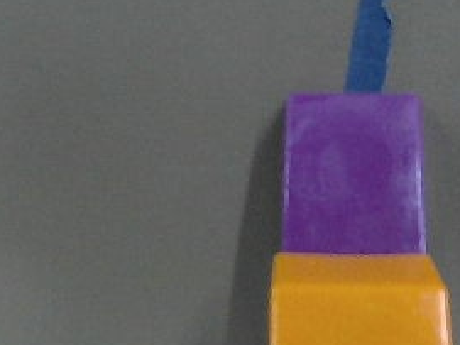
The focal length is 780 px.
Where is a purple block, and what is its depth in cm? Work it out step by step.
Location: (354, 144)
Opposite edges: (284, 173), (421, 173)
Size in the image = 421 - 284 = 137 px
Actual size ≈ 3.0 cm
Depth = focal length × actual size / size in the image = 780 × 3.0 / 137 = 17.1 cm
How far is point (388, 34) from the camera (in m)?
0.20
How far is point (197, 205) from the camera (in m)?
0.20
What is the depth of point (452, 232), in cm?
19.8
